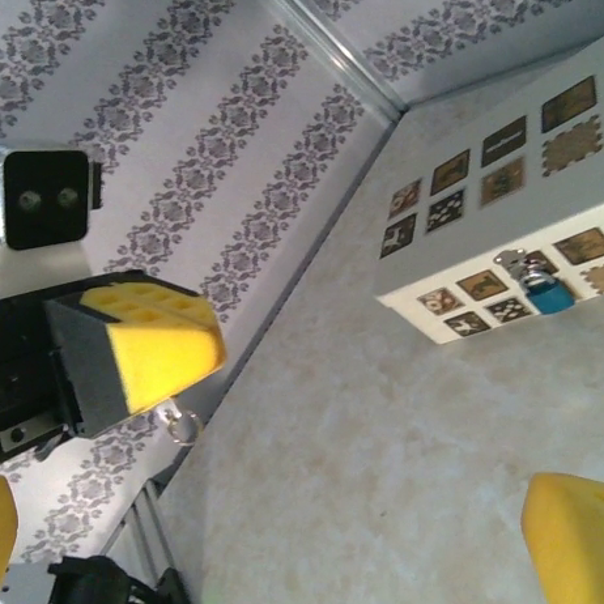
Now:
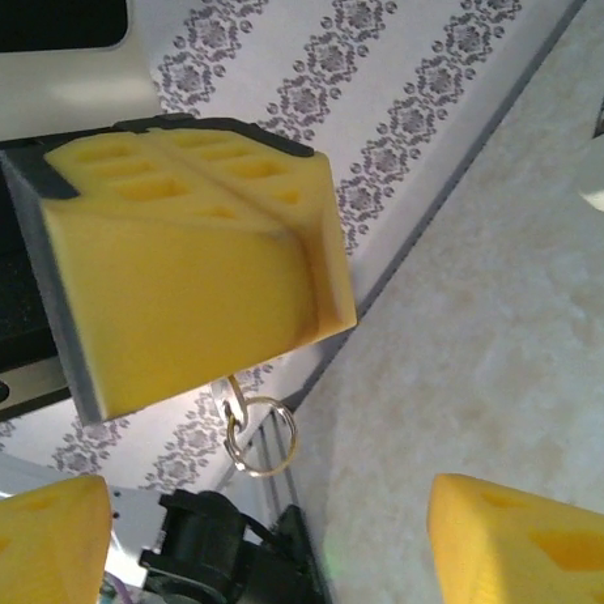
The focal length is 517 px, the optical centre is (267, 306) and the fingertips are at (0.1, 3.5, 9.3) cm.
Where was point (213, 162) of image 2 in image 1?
[160, 302]
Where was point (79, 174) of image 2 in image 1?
[109, 310]
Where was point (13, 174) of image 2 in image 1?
[71, 312]
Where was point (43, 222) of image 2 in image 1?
[107, 333]
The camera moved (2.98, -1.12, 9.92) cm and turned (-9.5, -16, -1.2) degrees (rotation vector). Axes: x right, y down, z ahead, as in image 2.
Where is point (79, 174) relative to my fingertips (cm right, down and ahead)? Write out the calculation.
Match in image 1: (109, 310)
Lens distortion: small
Without the rotation = (109, 310) rotated by (9.5, 16, 1.2) degrees = (258, 223)
Parallax in x = 258 − 79 = 179 px
Pixels from centre = 258 − 267 = -9 px
Depth = (focal length × move right − pixels from centre × move ahead) / parallax = (517 × 2.98 − (-9) × 9.92) / 179 = (1540.66 − (-89.28)) / 179 = 1629.94 / 179 = 9.1 cm
Right of the camera = (x − centre x) × depth / focal length = (79 − 267) × 9.1 / 517 = -3.3 cm
Down from the camera = (y − centre y) × depth / focal length = (174 − 306) × 9.1 / 517 = -2.3 cm
Offset = (right, down, depth) − fingertips = (-3.3, -2.3, 9.1) − (0.1, 3.5, 9.3) = (-3.4, -5.8, -0.2) cm
Is that point where the fingertips would close? no
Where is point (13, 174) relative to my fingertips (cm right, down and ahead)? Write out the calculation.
Match in image 1: (71, 312)
Lens distortion: small
Without the rotation = (71, 312) rotated by (9.5, 16, 1.2) degrees = (224, 225)
Parallax in x = 224 − 13 = 211 px
Pixels from centre = 224 − 267 = -43 px
Depth = (focal length × move right − pixels from centre × move ahead) / parallax = (517 × 2.98 − (-43) × 9.92) / 211 = (1540.66 − (-426.56)) / 211 = 1967.22 / 211 = 9.3 cm
Right of the camera = (x − centre x) × depth / focal length = (13 − 267) × 9.3 / 517 = -4.6 cm
Down from the camera = (y − centre y) × depth / focal length = (174 − 306) × 9.3 / 517 = -2.4 cm
Offset = (right, down, depth) − fingertips = (-4.6, -2.4, 9.3) − (0.1, 3.5, 9.3) = (-4.7, -5.9, 0.0) cm
Is that point where the fingertips would close? no
